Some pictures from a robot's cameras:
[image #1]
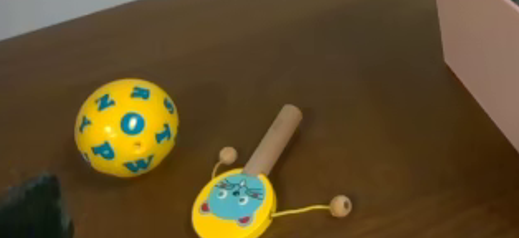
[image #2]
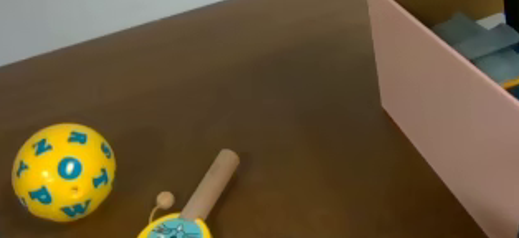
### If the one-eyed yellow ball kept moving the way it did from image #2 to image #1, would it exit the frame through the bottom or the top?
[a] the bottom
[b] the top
b

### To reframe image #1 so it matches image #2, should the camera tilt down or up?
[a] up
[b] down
a

